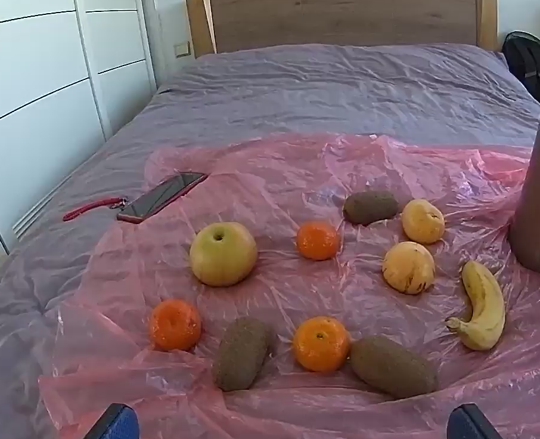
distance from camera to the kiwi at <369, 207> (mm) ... 432
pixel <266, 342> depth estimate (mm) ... 290
